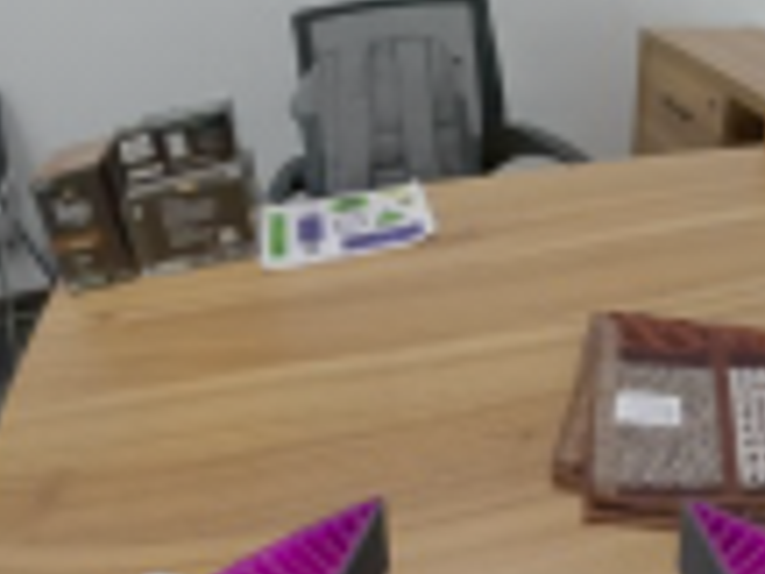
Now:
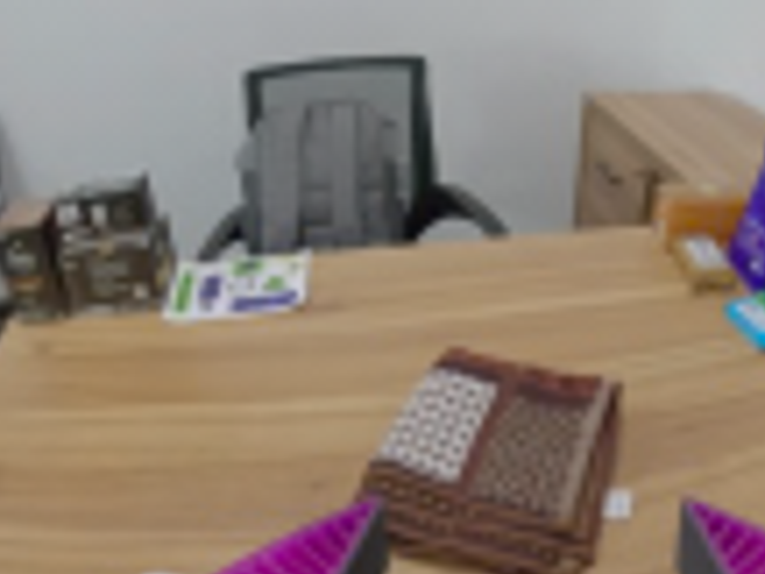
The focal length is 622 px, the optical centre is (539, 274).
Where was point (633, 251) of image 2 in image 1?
[753, 170]
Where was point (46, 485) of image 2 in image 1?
[141, 485]
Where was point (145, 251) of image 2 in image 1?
[236, 186]
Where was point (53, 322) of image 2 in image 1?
[113, 286]
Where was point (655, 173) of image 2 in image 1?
[735, 101]
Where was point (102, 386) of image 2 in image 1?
[197, 351]
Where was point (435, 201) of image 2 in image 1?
[507, 138]
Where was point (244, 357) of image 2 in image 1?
[378, 299]
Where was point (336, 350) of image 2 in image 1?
[490, 281]
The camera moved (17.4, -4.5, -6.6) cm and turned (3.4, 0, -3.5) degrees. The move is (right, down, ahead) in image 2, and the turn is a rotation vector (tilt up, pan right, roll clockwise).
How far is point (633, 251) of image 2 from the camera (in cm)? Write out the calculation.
Same point in image 1: (753, 170)
Lens distortion: too large to triangulate
Depth by eye ≈ 88.6 cm
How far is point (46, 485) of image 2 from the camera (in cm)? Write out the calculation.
Same point in image 1: (141, 485)
Lens distortion: too large to triangulate
Depth by eye ≈ 42.7 cm
